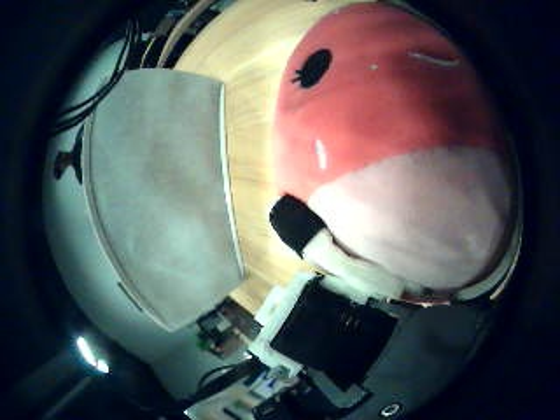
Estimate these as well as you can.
Query: What's the depth to the point at [209, 189]? A rough figure will do.
Result: 14 cm
Query: Based on this photo, what's the distance between the point at [205, 300] and the point at [165, 259]? A rough figure will do.
Result: 10 cm
Query: So is the point at [247, 240] further from the camera than 27 cm, would you say? Yes or no?
Result: No
